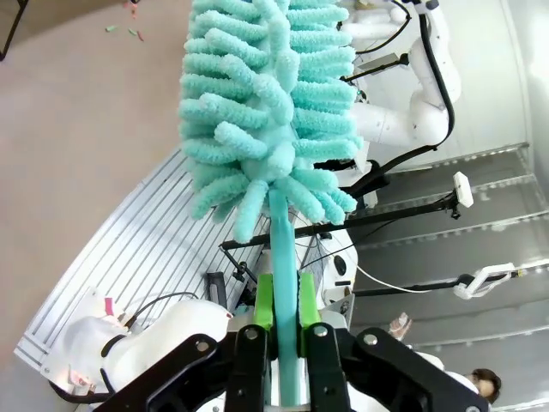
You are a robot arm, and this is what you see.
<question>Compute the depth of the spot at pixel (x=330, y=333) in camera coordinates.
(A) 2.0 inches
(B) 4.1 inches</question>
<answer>(B)</answer>
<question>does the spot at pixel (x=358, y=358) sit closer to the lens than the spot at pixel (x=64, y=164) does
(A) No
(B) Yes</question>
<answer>(B)</answer>
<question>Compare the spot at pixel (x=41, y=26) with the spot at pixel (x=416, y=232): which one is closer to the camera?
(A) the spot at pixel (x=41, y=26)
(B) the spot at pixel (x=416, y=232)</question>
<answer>(A)</answer>
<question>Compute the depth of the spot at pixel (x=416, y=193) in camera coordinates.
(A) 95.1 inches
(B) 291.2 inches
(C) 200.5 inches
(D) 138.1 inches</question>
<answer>(D)</answer>
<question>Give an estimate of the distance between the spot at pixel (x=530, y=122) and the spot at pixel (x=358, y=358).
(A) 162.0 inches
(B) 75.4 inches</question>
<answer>(A)</answer>
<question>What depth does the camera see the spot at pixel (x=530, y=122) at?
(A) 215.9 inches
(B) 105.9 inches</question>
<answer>(B)</answer>
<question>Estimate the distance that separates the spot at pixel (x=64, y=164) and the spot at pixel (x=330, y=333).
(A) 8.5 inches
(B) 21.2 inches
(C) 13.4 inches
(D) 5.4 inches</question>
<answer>(B)</answer>
